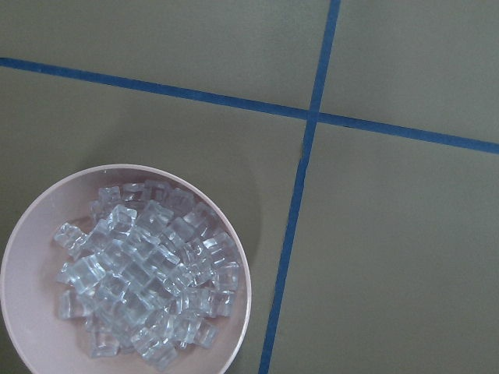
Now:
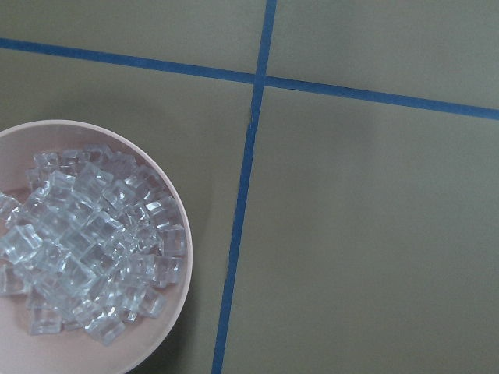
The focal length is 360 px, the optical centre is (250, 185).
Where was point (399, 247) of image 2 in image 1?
[444, 286]
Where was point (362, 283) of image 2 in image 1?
[406, 320]
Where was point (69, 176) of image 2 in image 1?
[129, 209]
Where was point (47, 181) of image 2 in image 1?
[110, 214]
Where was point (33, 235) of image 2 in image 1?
[96, 266]
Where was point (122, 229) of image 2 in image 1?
[180, 264]
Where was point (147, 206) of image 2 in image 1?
[204, 242]
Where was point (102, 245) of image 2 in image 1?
[161, 280]
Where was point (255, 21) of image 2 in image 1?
[311, 57]
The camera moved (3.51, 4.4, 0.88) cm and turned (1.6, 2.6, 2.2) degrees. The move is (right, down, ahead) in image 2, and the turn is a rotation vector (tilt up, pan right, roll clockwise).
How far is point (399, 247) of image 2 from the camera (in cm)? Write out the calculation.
In image 1: (444, 286)
Lens distortion: small
Corrected for the turn = (444, 286) rotated by (-1.6, -2.6, -2.2) degrees = (429, 287)
Disparity in y = 287 - 247 = 40 px
Pixels from centre = 287 - 185 = 102 px
Depth = (focal length · move down - pixels from centre · move ahead) / disparity = (360 · 4.4 - 102 · 0.88) / 40 = (1584 - 89.76) / 40 = 1494.24 / 40 = 37.4 cm
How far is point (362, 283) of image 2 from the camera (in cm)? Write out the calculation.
In image 1: (406, 320)
Lens distortion: small
Corrected for the turn = (406, 320) rotated by (-1.6, -2.6, -2.2) degrees = (394, 323)
Disparity in y = 323 - 283 = 40 px
Pixels from centre = 323 - 185 = 138 px
Depth = (focal length · move down - pixels from centre · move ahead) / disparity = (360 · 4.4 - 138 · 0.88) / 40 = (1584 - 121.44) / 40 = 1462.56 / 40 = 36.6 cm
